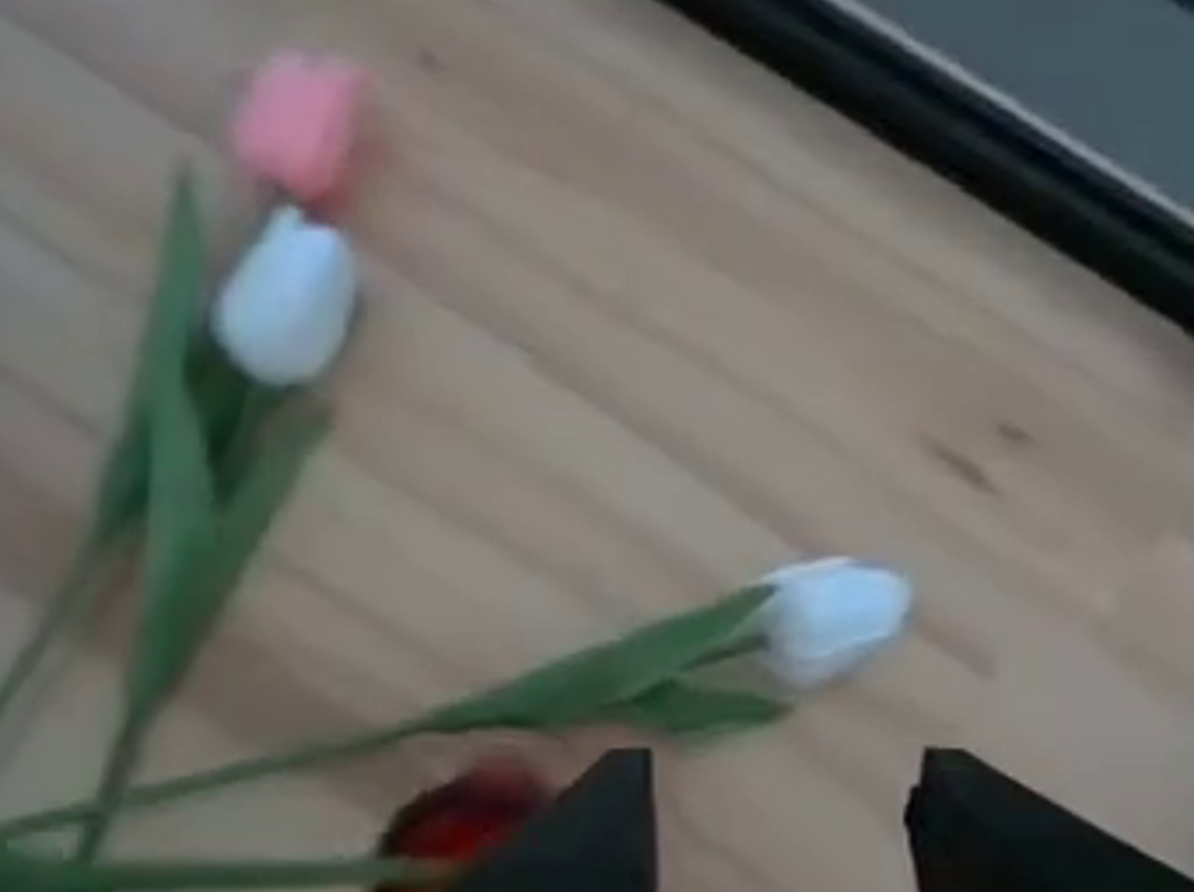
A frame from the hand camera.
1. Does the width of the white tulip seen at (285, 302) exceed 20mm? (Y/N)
Y.
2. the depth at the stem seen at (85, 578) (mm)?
Approximately 319mm.
